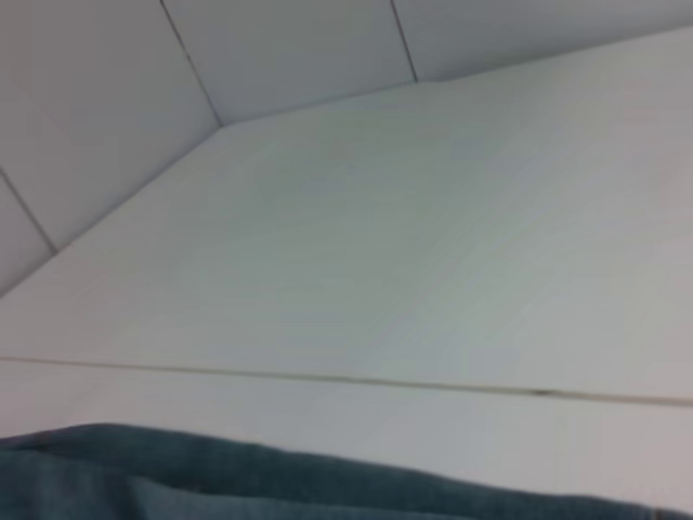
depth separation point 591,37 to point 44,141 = 144 mm
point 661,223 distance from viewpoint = 473 mm
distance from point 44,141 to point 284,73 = 353 mm
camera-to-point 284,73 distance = 1000 mm
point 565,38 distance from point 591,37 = 29 mm
